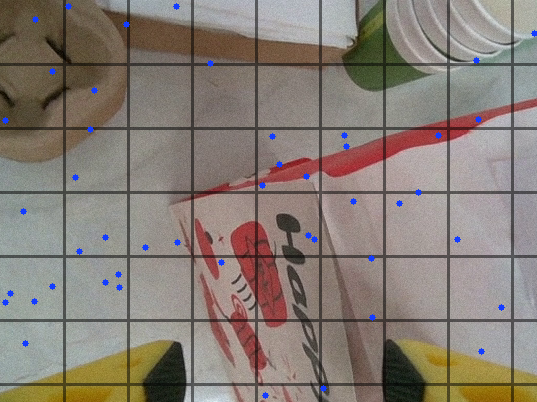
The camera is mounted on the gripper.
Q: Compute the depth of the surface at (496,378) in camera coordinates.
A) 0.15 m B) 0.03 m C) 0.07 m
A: C) 0.07 m
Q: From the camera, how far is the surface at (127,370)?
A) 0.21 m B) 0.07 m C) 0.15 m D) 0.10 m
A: B) 0.07 m
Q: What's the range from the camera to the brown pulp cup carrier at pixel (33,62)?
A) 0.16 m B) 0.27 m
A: B) 0.27 m
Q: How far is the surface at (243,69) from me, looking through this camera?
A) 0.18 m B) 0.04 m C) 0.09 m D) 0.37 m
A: D) 0.37 m
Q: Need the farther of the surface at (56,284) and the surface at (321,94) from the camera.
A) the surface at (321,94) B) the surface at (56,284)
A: A) the surface at (321,94)
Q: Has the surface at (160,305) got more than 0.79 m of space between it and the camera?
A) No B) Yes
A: A) No
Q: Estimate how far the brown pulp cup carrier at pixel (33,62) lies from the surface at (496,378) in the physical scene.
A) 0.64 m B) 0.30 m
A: B) 0.30 m
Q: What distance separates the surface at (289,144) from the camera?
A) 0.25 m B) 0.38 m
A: B) 0.38 m
